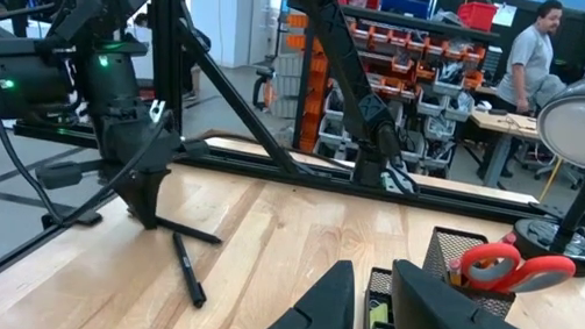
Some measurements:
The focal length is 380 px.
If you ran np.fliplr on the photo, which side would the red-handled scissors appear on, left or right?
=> Left
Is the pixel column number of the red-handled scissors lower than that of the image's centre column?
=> No
